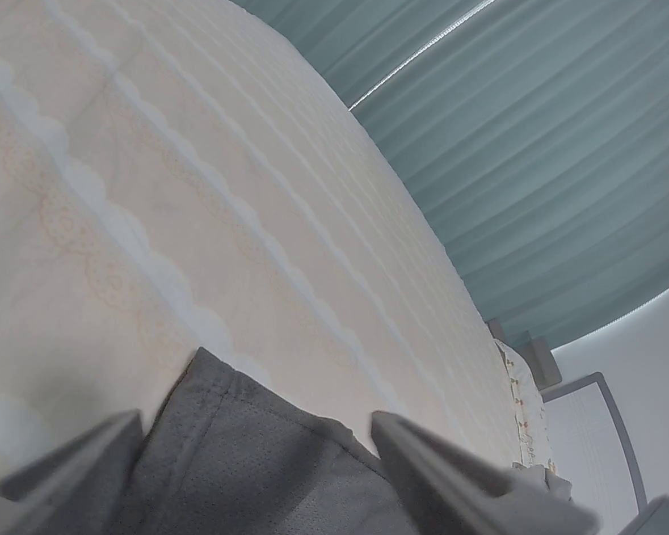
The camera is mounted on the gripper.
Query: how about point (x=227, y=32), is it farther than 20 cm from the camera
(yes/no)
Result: Yes
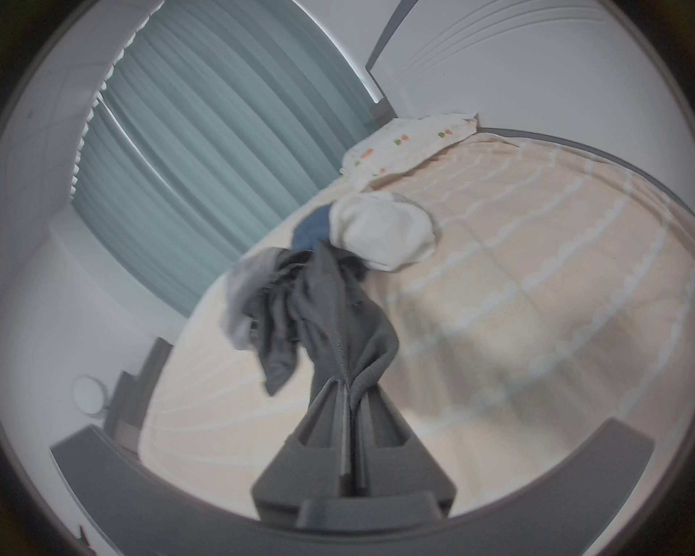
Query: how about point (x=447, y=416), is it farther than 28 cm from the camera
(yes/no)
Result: No
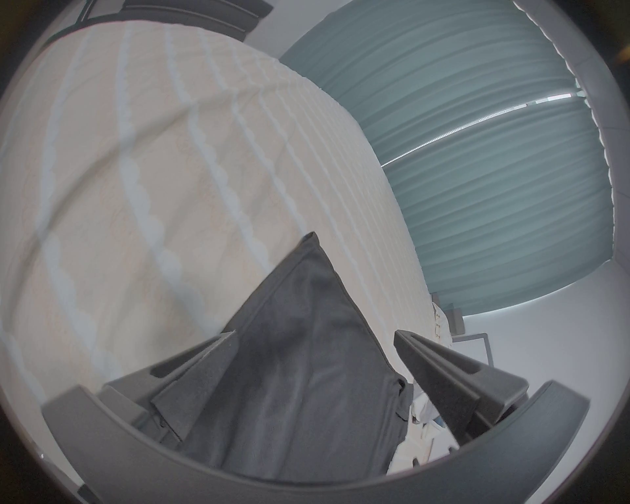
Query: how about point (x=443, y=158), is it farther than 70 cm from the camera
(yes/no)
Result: Yes
